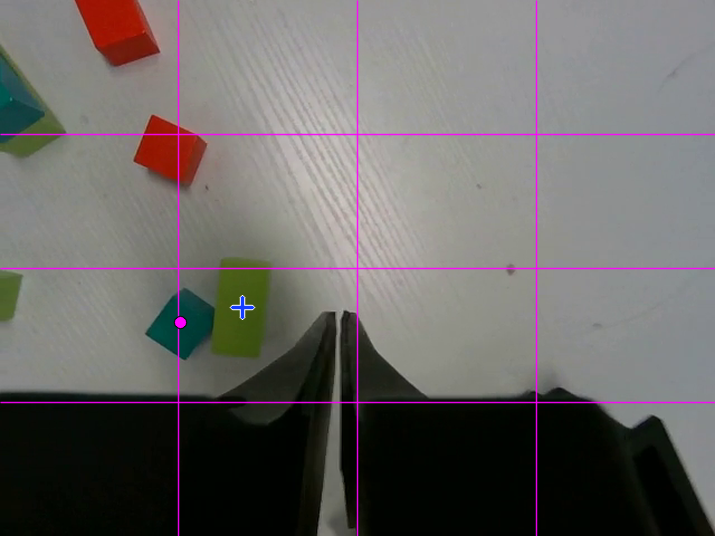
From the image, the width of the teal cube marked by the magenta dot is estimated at 1.0 in.
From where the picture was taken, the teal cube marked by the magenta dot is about 8.8 in away.
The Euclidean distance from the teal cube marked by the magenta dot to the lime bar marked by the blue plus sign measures 1.3 in.
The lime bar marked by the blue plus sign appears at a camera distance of 8.9 in.
